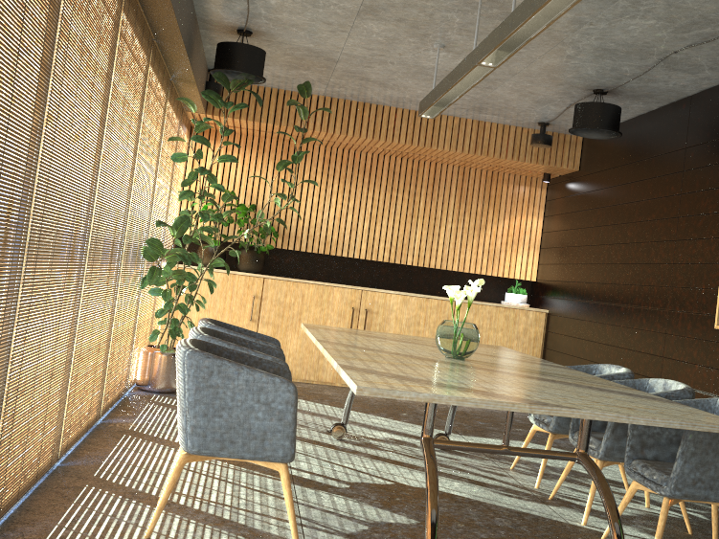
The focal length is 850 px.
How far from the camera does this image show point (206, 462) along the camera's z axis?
5.85m

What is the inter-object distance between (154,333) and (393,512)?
412 cm

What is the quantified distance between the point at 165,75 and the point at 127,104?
1.89m

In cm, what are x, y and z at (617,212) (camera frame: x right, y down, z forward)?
(285, -63, 925)

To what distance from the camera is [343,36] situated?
24.7ft

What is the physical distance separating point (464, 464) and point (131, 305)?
128 inches

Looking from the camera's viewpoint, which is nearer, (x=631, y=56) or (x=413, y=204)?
(x=631, y=56)

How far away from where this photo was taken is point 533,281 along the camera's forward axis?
11.8 metres

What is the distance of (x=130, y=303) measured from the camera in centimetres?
765

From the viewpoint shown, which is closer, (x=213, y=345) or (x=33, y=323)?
(x=33, y=323)

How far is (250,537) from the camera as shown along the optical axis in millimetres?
4370

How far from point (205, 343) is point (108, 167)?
1.62m

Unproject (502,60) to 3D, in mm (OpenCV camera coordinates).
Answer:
(925, -1353, 5438)

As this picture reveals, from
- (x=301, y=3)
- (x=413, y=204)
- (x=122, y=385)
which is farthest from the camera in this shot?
(x=413, y=204)

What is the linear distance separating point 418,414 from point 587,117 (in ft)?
11.8

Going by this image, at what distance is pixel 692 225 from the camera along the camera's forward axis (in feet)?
25.0

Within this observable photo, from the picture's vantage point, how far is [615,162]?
31.2 ft

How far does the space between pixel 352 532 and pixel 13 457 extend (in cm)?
178

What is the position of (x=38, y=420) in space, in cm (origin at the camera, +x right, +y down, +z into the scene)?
(-171, 81, 462)

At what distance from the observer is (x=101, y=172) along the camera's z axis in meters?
5.38

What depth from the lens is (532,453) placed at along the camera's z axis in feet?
14.3

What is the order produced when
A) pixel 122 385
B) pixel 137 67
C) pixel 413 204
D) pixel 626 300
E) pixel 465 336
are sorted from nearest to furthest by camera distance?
pixel 465 336
pixel 137 67
pixel 122 385
pixel 626 300
pixel 413 204

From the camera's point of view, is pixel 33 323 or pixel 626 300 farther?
pixel 626 300
